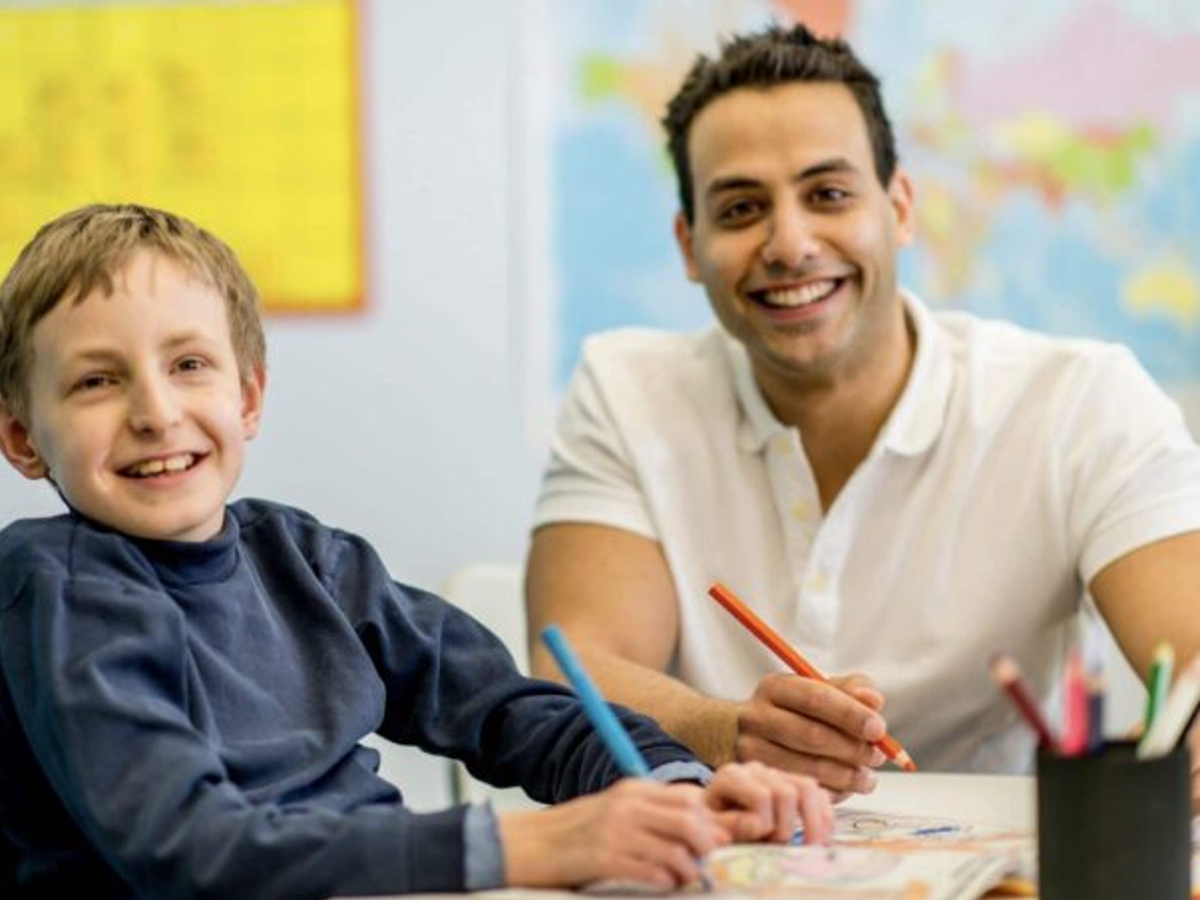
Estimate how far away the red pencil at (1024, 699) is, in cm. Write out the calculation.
Edge pixels: (997, 659), (1055, 752)
Actual span across the view: about 5.0 cm
Apparent span = sqrt((1055 - 997)^2 + (752 - 659)^2) = 110 px
Focal length: about 3100 px
Distance = focal length * actual span / apparent span = 3100 * 5.0 / 110 = 140.9 cm
